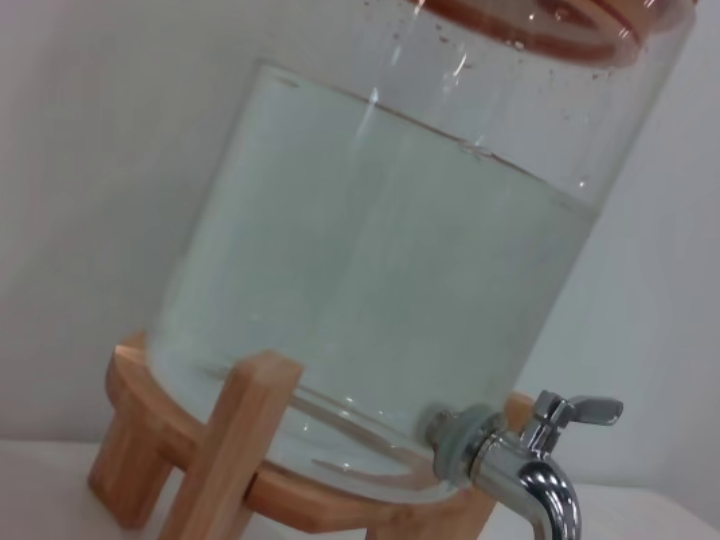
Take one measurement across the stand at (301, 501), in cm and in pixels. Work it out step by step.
Actual span ≈ 19.5 cm
Edge pixels: (91, 474), (482, 525)
Apparent span = √((482 − 91)² + (525 − 474)²) = 394 px
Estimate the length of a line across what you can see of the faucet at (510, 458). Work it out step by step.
Actual span ≈ 5.3 cm
Edge pixels: (419, 430), (566, 476)
Apparent span = √((566 − 419)² + (476 − 430)²) = 154 px
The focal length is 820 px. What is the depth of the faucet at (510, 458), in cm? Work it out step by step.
Depth = focal length × actual span / apparent span = 820 × 5.3 / 154 = 28.2 cm
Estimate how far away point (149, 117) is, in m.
0.40
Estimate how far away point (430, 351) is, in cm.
29.0
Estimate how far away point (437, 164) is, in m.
0.27
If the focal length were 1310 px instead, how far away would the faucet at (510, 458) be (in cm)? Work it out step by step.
Depth = focal length × actual span / apparent span = 1310 × 5.3 / 154 = 45.1 cm
